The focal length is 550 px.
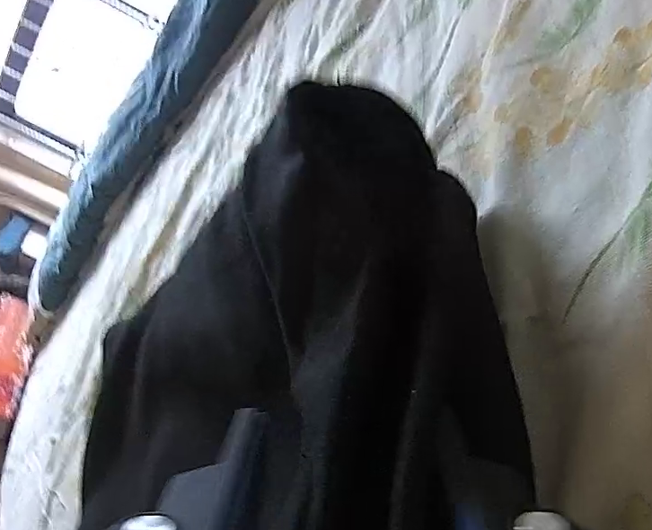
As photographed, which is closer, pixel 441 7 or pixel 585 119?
pixel 585 119

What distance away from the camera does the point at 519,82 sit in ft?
0.616

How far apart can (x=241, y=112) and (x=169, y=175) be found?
0.237 m

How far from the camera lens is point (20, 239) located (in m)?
2.101

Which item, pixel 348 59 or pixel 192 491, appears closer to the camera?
pixel 192 491

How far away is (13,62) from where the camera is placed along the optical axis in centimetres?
180.3

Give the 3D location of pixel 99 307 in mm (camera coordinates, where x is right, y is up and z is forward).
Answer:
(-352, -64, 805)

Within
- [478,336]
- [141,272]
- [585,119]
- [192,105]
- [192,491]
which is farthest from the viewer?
[192,105]

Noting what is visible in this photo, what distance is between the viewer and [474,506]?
0.077 meters

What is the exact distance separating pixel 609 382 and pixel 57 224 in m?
1.396

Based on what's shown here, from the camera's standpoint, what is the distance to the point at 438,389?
0.352 ft

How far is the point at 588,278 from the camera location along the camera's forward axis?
5.10 inches

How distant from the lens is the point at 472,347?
117mm

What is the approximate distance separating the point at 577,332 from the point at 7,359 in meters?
2.307

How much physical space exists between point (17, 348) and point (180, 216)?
183.2 centimetres

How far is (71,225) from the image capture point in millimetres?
1128

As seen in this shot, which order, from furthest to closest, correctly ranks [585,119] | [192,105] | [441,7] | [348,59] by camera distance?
[192,105] > [348,59] > [441,7] > [585,119]

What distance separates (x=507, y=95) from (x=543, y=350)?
4.07 inches

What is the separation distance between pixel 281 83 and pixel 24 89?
1.938 metres

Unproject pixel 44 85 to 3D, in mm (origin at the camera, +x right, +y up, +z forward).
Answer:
(-1134, 726, 1933)

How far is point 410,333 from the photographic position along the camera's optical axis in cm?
11.8

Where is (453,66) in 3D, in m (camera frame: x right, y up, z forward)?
(0.057, 0.090, 0.233)

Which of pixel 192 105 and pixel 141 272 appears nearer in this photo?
pixel 141 272
